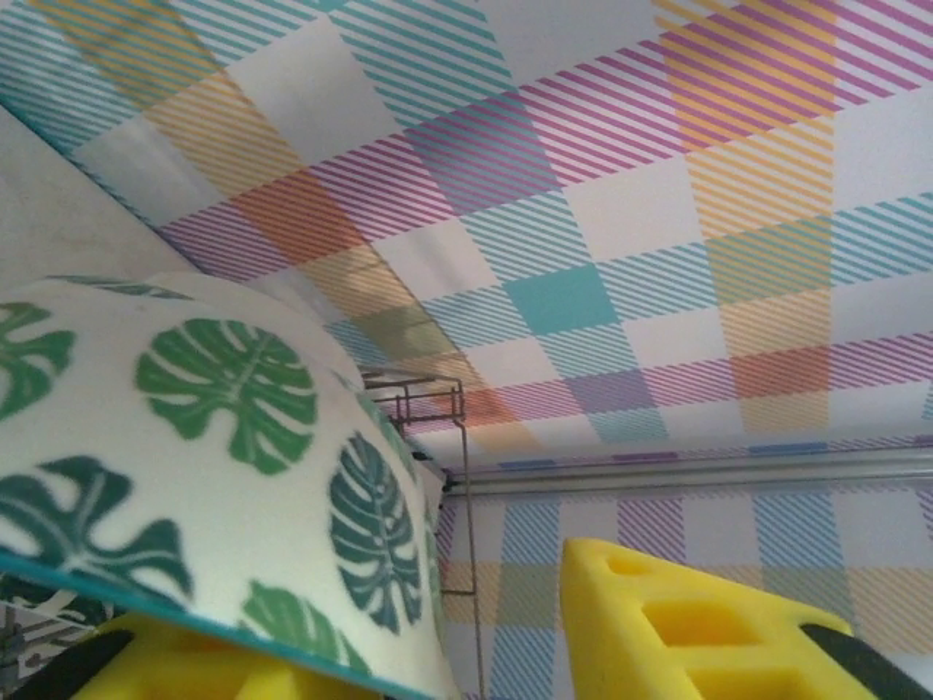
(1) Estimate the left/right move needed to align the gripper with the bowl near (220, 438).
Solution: About 2.7 cm to the left, I think.
